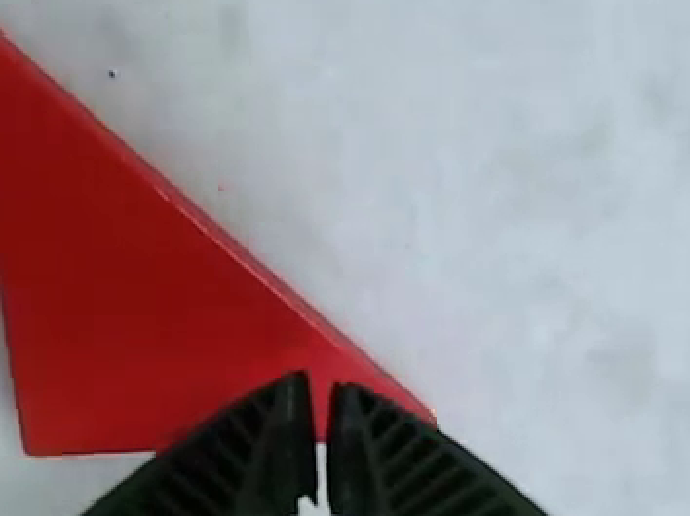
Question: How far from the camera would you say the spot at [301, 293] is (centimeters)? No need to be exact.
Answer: 15 cm

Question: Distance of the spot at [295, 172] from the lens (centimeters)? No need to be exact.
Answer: 14 cm

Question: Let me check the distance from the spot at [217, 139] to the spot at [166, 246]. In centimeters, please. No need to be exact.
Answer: 2 cm

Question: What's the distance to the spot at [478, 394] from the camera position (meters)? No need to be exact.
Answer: 0.15 m

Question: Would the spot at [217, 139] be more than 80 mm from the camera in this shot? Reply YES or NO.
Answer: YES

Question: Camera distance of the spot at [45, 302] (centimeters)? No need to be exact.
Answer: 14 cm

